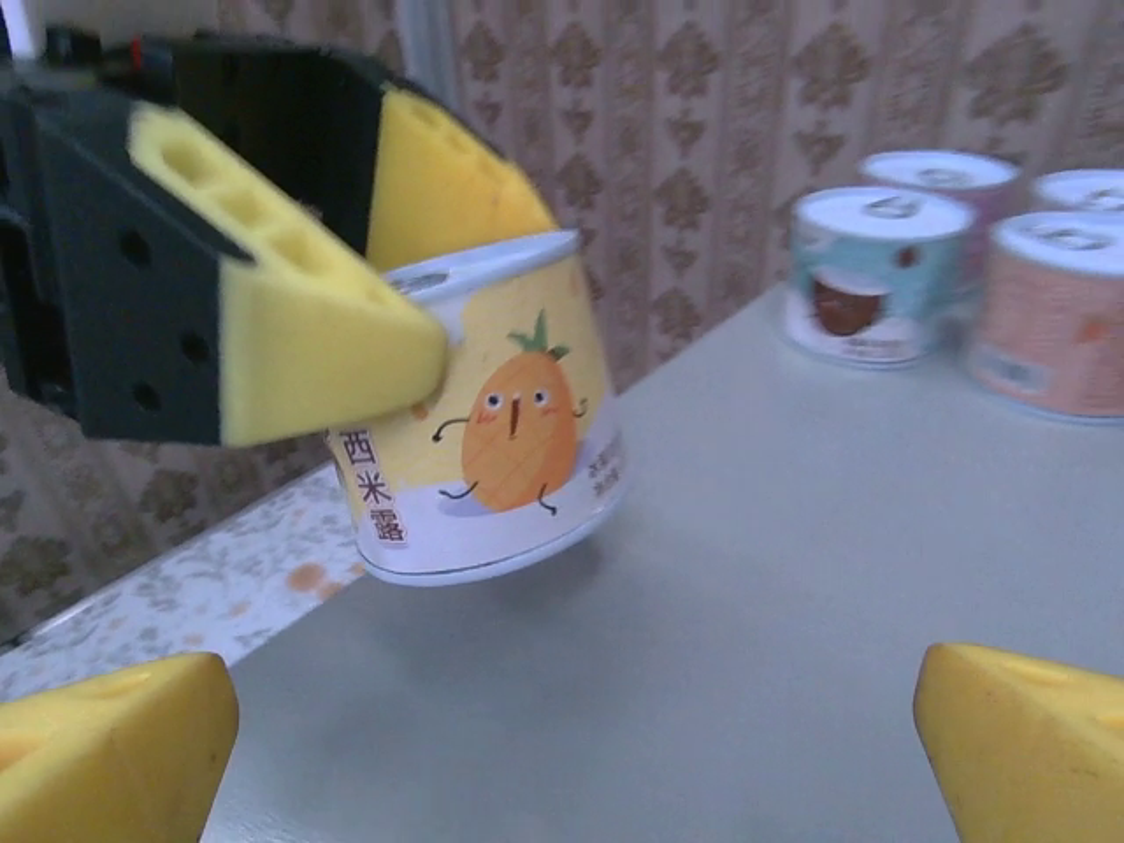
Suppose this picture is shown in an ordinary, unmirrored preview. Does the teal-labelled can seen at <875, 250> appear on the left or right side of the peach can seen at <1047, 338>?
left
If the photo were rotated 180 degrees, which side of the peach can seen at <1047, 338> would the teal-labelled can seen at <875, 250> be on, left or right?
right
